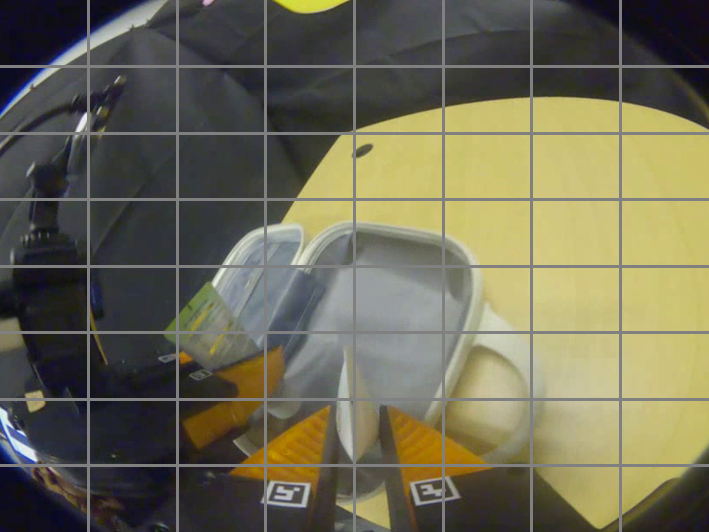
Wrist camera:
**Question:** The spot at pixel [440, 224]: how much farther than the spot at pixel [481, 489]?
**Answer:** approx. 0.279 m

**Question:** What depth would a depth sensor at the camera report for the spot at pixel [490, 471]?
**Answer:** approx. 0.058 m

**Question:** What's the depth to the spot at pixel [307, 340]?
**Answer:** approx. 0.282 m

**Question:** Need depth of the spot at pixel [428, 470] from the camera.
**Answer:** approx. 0.071 m

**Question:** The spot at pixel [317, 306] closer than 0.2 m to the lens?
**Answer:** no

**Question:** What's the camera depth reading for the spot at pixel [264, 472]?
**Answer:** approx. 0.069 m

